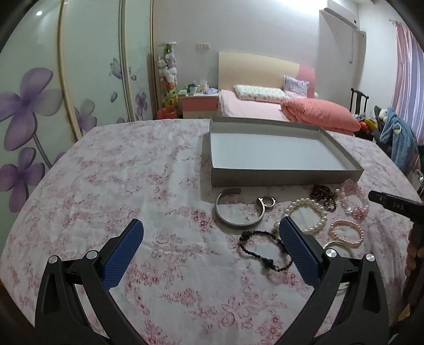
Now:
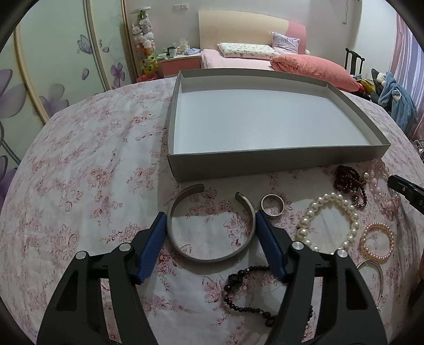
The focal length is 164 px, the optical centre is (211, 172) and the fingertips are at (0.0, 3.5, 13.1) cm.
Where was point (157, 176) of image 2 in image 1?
[199, 182]
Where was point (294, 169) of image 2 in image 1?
[282, 185]
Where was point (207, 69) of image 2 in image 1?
[229, 116]
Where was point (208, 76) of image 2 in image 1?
[231, 123]
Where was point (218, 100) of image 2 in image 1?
[237, 141]
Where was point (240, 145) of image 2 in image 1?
[254, 167]
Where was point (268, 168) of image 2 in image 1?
[268, 182]
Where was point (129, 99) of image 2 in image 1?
[170, 131]
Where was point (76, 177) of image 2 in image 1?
[134, 177]
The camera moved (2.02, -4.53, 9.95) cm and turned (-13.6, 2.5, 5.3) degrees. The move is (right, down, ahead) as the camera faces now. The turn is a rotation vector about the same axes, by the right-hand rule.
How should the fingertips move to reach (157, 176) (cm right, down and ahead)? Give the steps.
Match in image 1: (199, 182)
Lens distortion: small
Corrected for the turn = (199, 182) rotated by (13.6, -2.5, -5.3) degrees = (191, 144)
Shift in x = 191 - 157 = 34 px
Pixels from centre = 191 - 211 = -20 px
Depth = (focal length * move right - pixels from centre * move ahead) / shift = (164 * 2.02 - (-20) * 9.95) / 34 = (331.28 - (-199)) / 34 = 530.28 / 34 = 15.6 cm
Right of the camera ≈ -5.3 cm
Down from the camera ≈ 0.4 cm
Offset = (right, down, depth) - fingertips = (-5.3, 0.4, 15.6) - (0.0, 3.5, 13.1) = (-5.3, -3.1, 2.5) cm
Is that point where the fingertips would close? no
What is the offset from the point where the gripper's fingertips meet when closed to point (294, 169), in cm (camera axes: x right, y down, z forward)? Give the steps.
Match in image 1: (282, 185)
Lens distortion: small
Corrected for the turn = (282, 185) rotated by (13.6, -2.5, -5.3) degrees = (274, 140)
Shift in y = 140 - 169 = -29 px
Pixels from centre = 140 - 172 = -32 px
Depth = (focal length * move down - pixels from centre * move ahead) / shift = (164 * (-4.53) - (-32) * 9.95) / (-29) = (-742.92 - (-318.4)) / (-29) = -424.52 / (-29) = 14.6 cm
Right of the camera ≈ 8.1 cm
Down from the camera ≈ -0.2 cm
Offset = (right, down, depth) - fingertips = (8.1, -0.2, 14.6) - (0.0, 3.5, 13.1) = (8.1, -3.7, 1.5) cm
Is that point where the fingertips would close? no
